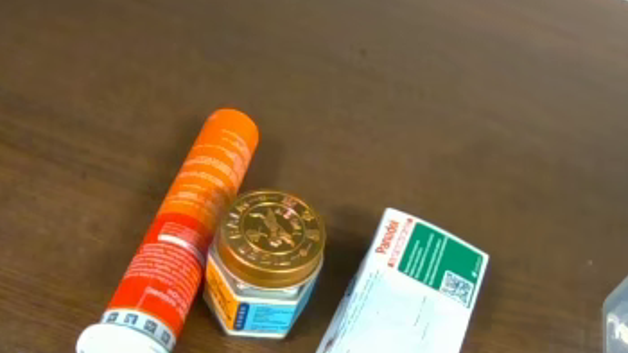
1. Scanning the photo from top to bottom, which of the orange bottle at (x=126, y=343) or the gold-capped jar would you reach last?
The orange bottle.
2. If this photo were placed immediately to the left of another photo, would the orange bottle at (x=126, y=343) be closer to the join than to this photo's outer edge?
No.
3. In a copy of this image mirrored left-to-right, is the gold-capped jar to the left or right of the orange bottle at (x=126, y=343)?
Left.
